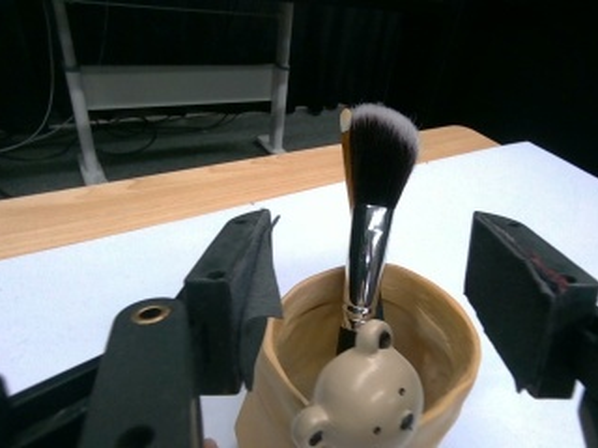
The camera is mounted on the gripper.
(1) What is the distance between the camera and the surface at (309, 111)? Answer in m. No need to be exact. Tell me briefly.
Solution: The depth of the surface at (309, 111) is 2.25 m.
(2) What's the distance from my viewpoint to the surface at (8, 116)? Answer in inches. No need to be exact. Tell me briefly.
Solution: Seen from the camera, the surface at (8, 116) lies at a depth of 61 in.
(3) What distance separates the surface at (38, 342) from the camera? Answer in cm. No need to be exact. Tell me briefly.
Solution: The surface at (38, 342) has a depth from the camera of 21 cm.
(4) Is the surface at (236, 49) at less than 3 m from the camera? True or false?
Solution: true
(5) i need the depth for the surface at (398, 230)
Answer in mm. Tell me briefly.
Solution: Looking through the camera, the surface at (398, 230) is about 320 mm away.
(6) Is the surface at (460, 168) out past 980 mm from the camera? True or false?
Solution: false
